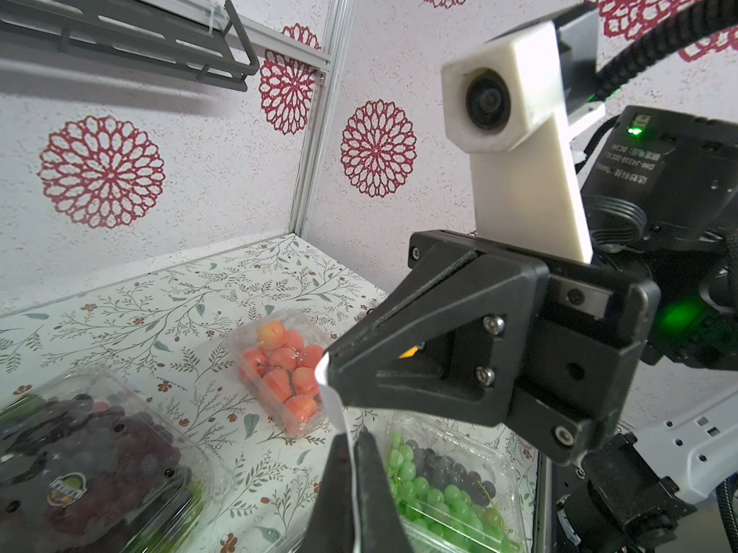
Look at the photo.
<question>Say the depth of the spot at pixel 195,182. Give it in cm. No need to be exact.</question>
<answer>It's 60 cm away.</answer>
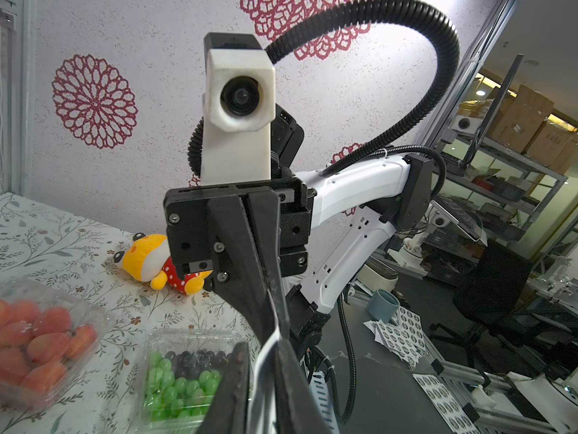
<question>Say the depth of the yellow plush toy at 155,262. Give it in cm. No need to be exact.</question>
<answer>It's 49 cm away.</answer>
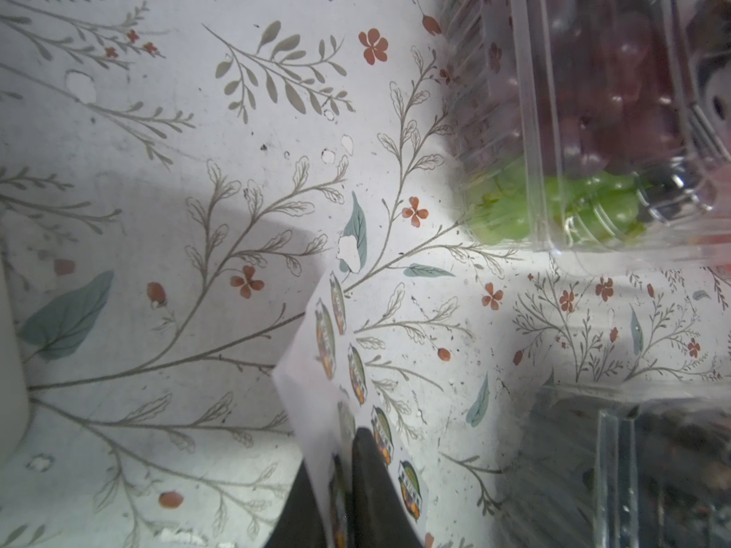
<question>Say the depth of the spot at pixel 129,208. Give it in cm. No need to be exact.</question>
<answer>It's 11 cm away.</answer>
